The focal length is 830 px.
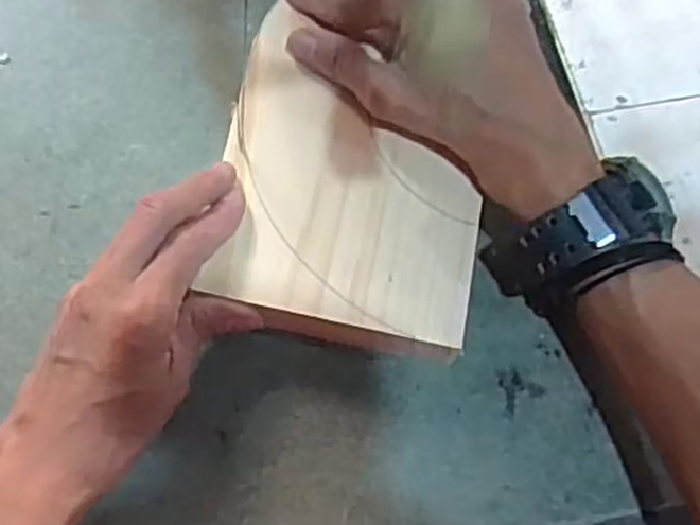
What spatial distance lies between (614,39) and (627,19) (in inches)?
1.72

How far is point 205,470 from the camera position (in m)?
0.358

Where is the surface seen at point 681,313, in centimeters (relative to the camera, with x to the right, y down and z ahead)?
(13.0, 2.1, 35.1)

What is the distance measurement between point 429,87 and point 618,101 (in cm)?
100.7

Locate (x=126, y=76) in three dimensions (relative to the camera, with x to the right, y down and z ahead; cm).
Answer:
(-11.9, -9.8, 42.9)

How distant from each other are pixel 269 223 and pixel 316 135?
5.1cm

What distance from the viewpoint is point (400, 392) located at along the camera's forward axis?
386 mm

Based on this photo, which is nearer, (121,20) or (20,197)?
(20,197)

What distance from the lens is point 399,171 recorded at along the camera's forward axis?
0.392 meters

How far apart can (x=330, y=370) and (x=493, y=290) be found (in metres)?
0.091

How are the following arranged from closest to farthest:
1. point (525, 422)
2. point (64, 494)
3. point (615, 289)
1. point (64, 494)
2. point (615, 289)
3. point (525, 422)

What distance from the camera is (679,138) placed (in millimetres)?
1297

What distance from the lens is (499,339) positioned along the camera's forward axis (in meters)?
0.402

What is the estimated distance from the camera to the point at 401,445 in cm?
37.5

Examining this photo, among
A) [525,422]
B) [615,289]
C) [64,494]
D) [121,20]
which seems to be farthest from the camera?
[121,20]

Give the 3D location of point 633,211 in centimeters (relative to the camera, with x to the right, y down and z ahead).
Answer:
(11.6, -2.1, 36.5)

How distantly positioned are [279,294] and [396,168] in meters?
0.083

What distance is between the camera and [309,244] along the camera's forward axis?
374 mm

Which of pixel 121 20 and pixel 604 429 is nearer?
pixel 604 429

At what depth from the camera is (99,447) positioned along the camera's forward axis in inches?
12.37

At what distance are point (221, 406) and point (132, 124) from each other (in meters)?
0.155

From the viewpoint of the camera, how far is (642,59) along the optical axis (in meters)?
1.337

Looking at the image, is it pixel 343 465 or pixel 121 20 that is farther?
pixel 121 20
